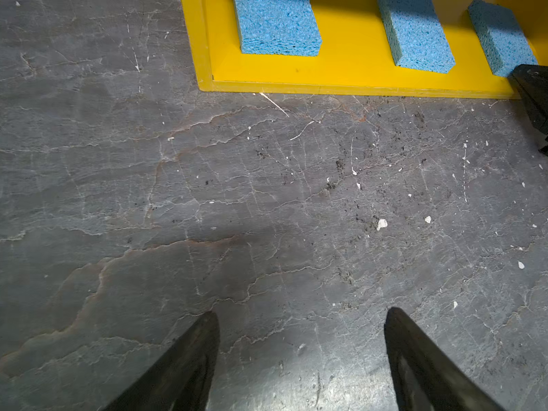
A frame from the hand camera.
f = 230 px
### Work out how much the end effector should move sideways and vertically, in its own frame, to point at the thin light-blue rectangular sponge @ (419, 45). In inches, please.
Right 5.2 in, then up 4.5 in

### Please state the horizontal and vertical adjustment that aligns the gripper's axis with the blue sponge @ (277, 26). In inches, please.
Left 0.9 in, then up 4.9 in

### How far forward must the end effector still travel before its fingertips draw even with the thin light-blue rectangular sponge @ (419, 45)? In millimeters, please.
Around 244 mm

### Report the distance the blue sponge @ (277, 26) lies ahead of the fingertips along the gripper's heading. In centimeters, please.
Around 19.3 cm

